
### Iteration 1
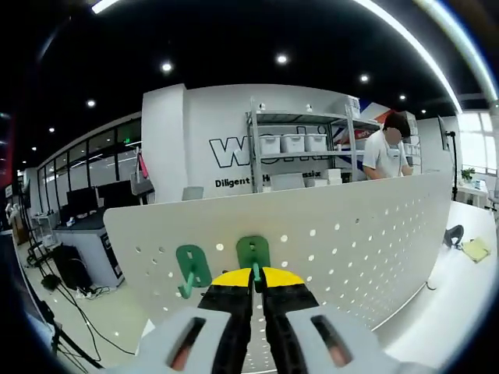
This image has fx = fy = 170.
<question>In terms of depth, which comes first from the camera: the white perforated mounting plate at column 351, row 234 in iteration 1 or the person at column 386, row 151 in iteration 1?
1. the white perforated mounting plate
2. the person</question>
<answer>1</answer>
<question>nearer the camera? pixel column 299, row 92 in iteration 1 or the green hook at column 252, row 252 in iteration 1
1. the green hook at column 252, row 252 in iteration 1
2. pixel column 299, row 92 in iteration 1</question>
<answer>1</answer>

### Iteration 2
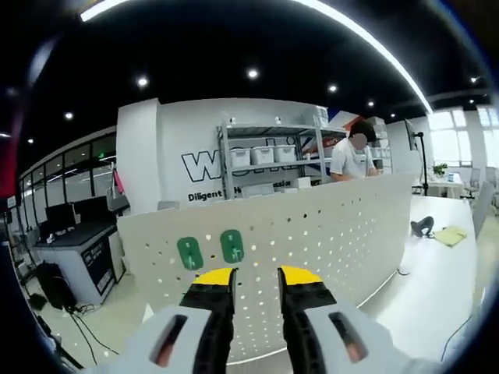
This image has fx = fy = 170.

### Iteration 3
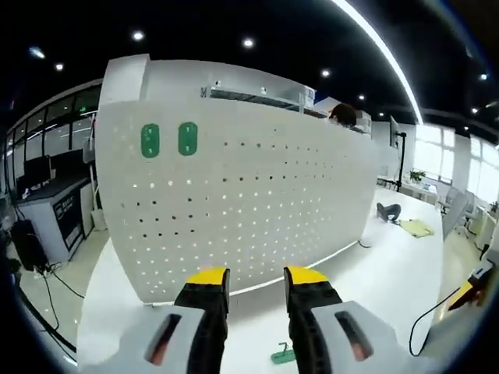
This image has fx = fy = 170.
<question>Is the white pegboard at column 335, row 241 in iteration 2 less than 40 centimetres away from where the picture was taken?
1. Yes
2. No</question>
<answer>1</answer>
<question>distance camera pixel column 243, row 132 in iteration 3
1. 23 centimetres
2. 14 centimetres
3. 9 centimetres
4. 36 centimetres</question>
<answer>1</answer>
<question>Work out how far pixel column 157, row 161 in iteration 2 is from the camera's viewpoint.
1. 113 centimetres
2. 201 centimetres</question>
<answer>2</answer>
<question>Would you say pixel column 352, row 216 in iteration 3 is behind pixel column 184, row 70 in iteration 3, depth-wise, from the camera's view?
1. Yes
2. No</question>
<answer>2</answer>
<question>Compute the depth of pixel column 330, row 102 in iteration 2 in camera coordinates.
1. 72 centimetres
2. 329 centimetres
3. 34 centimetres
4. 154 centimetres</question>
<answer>2</answer>
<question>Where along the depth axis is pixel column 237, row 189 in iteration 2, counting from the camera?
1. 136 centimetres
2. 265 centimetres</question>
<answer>2</answer>
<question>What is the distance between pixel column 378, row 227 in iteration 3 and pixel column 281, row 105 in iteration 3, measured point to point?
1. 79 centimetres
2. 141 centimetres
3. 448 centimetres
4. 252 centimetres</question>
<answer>4</answer>
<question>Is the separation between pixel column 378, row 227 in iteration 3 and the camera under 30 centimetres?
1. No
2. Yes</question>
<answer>1</answer>
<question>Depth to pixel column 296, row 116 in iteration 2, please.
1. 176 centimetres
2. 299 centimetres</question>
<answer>2</answer>
